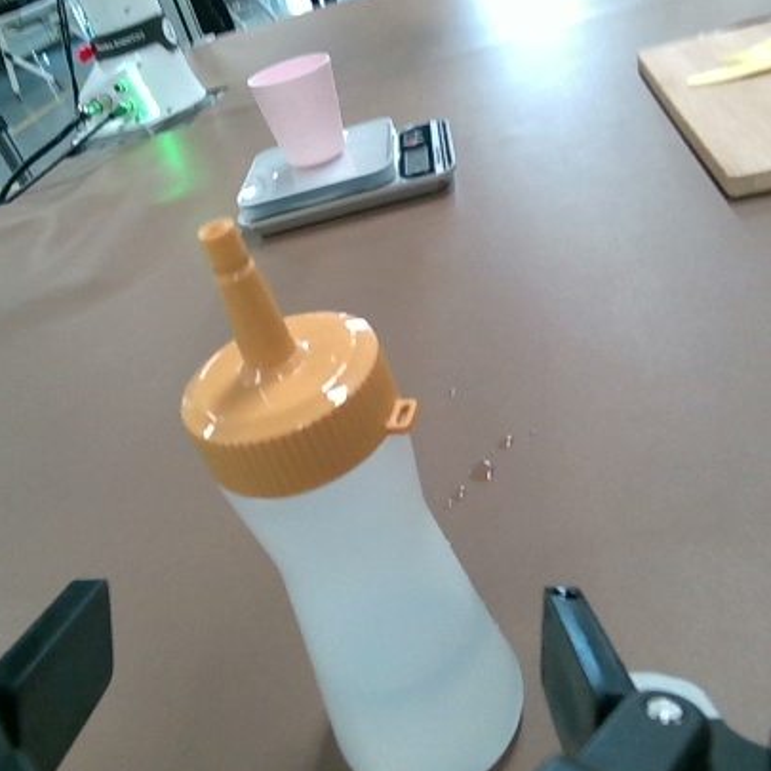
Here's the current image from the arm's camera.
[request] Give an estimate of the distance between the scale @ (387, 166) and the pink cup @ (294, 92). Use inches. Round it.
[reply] 4 inches
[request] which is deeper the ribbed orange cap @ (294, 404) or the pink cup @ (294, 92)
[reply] the pink cup
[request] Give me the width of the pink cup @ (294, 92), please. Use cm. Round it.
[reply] 7 centimetres
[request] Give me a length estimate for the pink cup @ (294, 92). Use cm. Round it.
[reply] 10 centimetres
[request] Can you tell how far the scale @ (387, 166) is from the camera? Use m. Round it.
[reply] 0.64 metres
